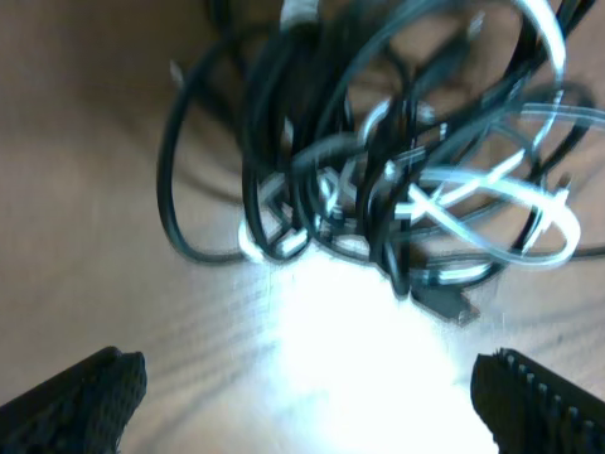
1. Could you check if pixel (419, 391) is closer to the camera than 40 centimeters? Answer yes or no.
yes
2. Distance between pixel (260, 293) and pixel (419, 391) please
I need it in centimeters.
I'd say 10.3 centimeters.
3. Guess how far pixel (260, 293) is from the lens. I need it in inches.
Looks like 7.7 inches.
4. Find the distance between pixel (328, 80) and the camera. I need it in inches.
The camera is 4.9 inches from pixel (328, 80).
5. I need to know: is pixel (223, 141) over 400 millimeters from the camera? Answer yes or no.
no
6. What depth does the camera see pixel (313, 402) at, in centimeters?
It's about 21.2 centimeters away.
